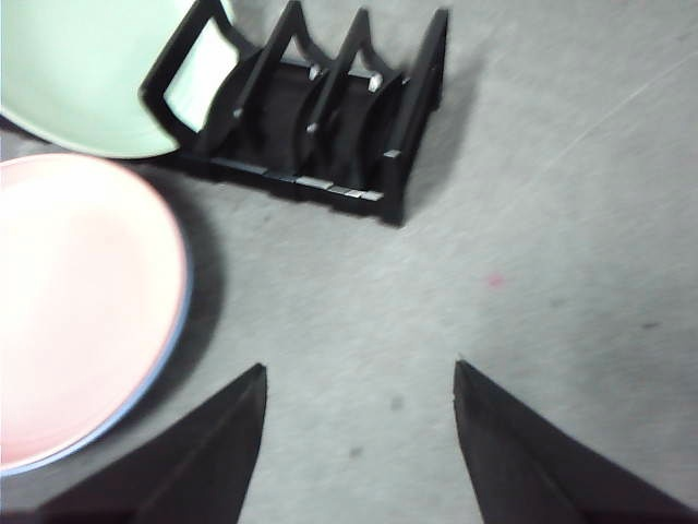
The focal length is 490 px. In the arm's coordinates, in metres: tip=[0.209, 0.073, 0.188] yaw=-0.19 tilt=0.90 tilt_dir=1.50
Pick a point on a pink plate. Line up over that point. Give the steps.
Pink plate: pixel (76, 295)
Spot straight below the gripper: (400, 467)
Offset right in the image ≈ -0.207 m
Offset up in the image ≈ 0.104 m
Image right, in the arm's axes = (cos(yaw), sin(yaw)) = (cos(-0.19), sin(-0.19)) = (0.982, -0.189)
Image up, in the arm's axes = (-sin(yaw), cos(yaw)) = (0.189, 0.982)
Move = offset right × image right + offset up × image up = -0.207 × (0.982, -0.189) + 0.104 × (0.189, 0.982) = (-0.184, 0.141) m
Target = tip + move = (0.209, 0.073) + (-0.184, 0.141) = (0.025, 0.214) m
Distance to move = √((-0.184)² + 0.141²) = 0.232 m
Already lined up (within 0.02 m)? 0.232 ≥ 0.02, so no
